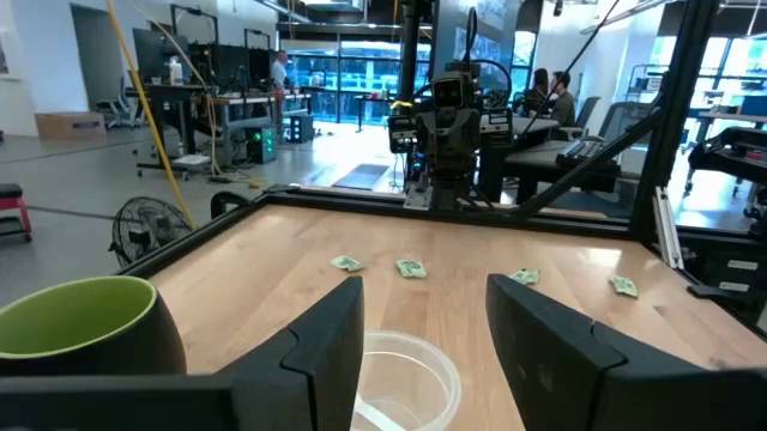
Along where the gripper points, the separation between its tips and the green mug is 4.8 in.
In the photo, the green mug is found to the left of the gripper.
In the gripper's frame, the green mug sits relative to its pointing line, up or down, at 4.0 in down.
